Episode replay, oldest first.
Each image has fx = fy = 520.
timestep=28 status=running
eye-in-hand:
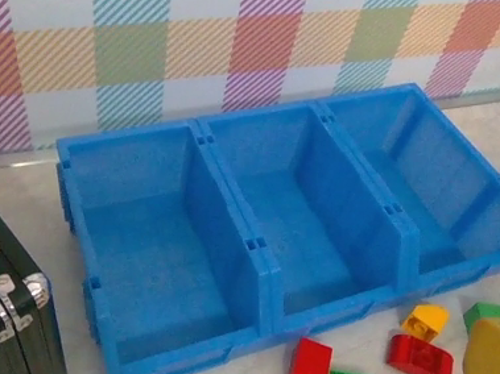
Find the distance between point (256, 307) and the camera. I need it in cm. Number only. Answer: 48
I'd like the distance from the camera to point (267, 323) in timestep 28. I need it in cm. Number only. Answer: 48
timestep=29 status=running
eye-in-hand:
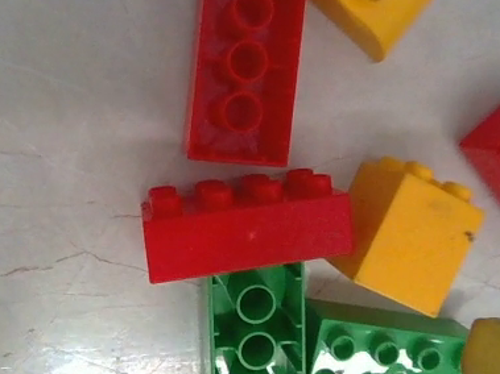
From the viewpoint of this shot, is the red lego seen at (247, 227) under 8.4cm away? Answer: no
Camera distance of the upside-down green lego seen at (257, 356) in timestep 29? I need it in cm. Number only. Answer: 18
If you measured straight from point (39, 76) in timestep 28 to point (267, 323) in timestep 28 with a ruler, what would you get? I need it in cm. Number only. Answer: 38
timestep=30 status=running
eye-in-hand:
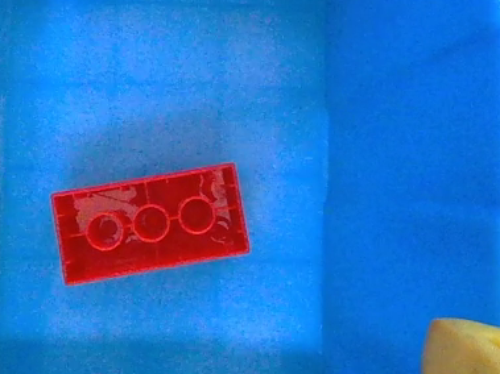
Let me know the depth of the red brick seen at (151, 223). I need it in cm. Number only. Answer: 17
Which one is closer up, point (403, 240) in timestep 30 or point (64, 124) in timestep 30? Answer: point (403, 240) in timestep 30
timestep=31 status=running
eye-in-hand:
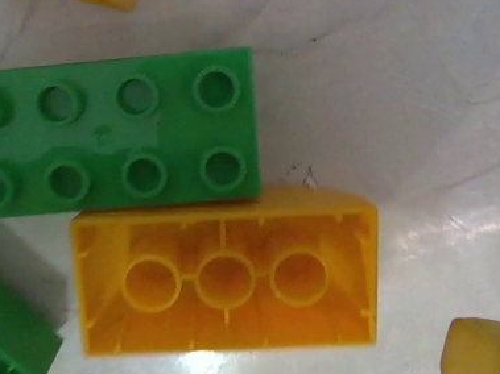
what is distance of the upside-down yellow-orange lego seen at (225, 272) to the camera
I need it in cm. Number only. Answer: 12
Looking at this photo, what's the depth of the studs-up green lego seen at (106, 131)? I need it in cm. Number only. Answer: 10
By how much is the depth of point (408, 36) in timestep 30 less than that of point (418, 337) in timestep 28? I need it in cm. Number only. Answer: 43
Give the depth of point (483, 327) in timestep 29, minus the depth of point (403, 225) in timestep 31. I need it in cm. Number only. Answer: -4
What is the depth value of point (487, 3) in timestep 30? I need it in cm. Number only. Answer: 11
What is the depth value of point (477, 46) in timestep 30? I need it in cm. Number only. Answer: 11
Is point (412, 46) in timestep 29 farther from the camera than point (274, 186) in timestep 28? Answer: no
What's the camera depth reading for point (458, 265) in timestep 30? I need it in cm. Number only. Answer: 12
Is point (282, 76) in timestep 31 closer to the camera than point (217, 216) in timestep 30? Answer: yes
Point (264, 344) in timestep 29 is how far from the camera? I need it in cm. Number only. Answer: 18
